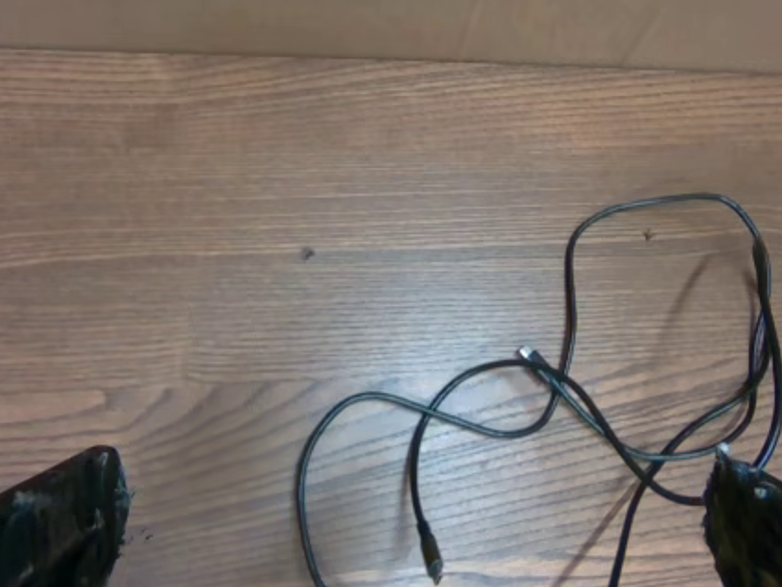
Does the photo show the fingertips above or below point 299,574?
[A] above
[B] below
A
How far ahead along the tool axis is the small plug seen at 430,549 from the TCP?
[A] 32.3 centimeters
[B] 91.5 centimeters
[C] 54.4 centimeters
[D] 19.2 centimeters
D
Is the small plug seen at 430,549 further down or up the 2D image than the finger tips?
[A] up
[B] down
B
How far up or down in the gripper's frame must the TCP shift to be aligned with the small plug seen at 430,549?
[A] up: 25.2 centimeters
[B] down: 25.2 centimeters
B
